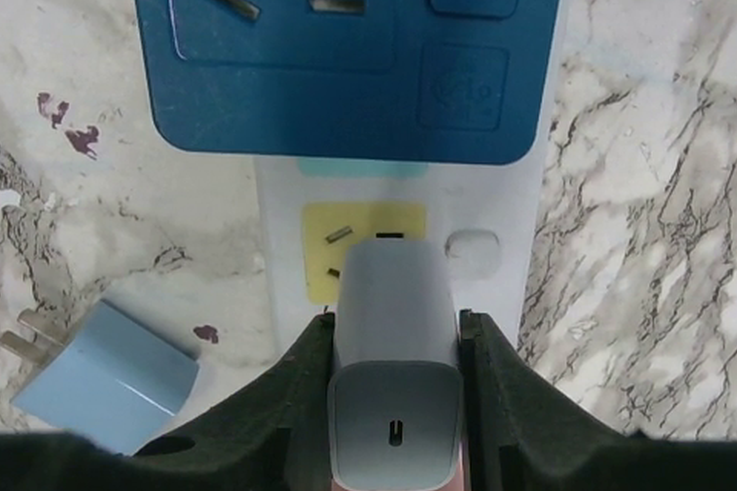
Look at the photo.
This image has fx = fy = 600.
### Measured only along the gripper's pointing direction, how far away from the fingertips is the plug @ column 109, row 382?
1.1 centimetres.

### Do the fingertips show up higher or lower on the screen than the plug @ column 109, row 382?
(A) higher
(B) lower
(A) higher

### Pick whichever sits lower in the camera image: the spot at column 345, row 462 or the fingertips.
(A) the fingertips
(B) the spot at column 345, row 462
(B) the spot at column 345, row 462

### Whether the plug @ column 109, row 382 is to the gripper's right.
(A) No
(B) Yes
(A) No

